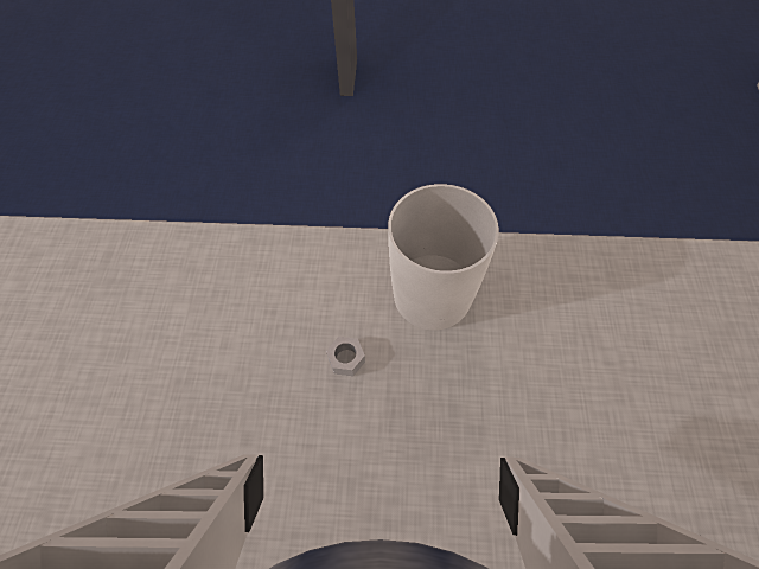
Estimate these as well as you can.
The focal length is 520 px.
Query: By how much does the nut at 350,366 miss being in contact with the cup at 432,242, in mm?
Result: 26 millimeters
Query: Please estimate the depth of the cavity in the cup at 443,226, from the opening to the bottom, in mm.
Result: 52 millimeters
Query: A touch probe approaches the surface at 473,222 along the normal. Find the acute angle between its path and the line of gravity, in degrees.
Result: 88 degrees
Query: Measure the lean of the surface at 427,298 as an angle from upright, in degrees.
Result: 3 degrees
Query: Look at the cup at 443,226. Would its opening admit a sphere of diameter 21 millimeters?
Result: Yes
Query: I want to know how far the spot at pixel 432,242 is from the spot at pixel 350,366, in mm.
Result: 75 millimeters
